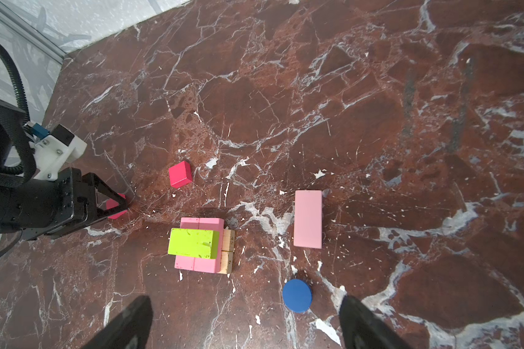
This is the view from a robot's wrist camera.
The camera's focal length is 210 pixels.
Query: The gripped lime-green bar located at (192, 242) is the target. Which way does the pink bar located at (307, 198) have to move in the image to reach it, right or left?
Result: left
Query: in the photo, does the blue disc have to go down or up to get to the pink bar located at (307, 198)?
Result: up
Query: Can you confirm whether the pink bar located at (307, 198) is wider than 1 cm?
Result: yes
